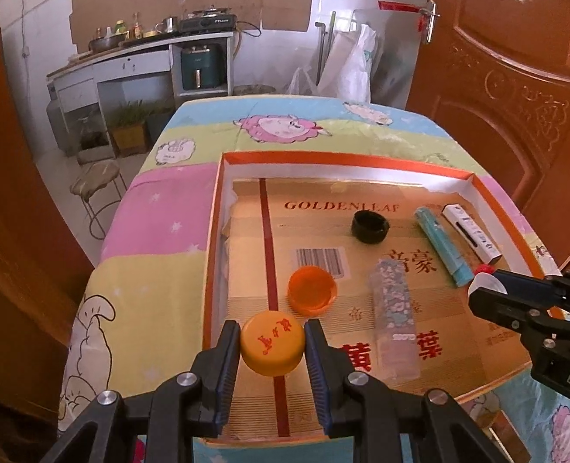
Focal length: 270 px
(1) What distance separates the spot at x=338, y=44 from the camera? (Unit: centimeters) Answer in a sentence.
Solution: From the viewpoint of this photo, the spot at x=338, y=44 is 124.4 cm away.
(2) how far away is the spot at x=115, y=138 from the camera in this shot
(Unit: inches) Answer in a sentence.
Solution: The spot at x=115, y=138 has a depth from the camera of 57.0 in.
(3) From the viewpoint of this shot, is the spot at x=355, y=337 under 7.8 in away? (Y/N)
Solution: Y
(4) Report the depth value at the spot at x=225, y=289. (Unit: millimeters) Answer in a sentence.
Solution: The spot at x=225, y=289 has a depth from the camera of 167 mm.
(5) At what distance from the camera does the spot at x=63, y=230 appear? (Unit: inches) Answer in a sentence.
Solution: From where the picture was taken, the spot at x=63, y=230 is about 5.9 in away.
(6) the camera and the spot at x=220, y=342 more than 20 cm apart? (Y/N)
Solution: N
